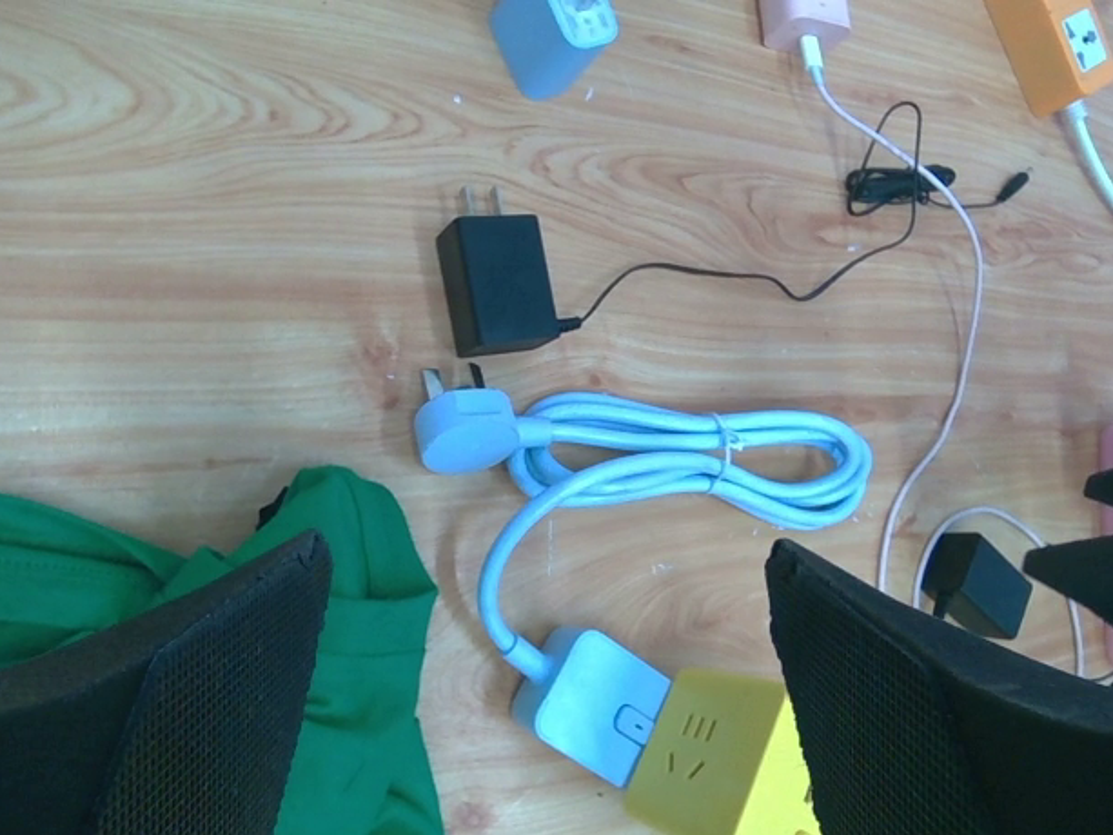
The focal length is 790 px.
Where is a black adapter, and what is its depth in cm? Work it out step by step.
Pixel: (977, 589)
Opposite edges: (930, 562), (1026, 605)
Apparent span = sqrt((1026 - 930)**2 + (605 - 562)**2) = 105 px
Physical span ~ 5.4 cm
Distance = focal length * physical span / apparent span = 790 * 5.4 / 105 = 40.6 cm
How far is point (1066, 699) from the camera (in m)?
0.07
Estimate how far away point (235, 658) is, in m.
0.10
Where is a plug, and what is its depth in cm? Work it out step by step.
Pixel: (587, 707)
Opposite edges: (562, 751), (625, 650)
Apparent span = sqrt((625 - 562)**2 + (751 - 650)**2) = 119 px
Physical span ~ 4.3 cm
Distance = focal length * physical span / apparent span = 790 * 4.3 / 119 = 28.5 cm
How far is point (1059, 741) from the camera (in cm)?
6.1
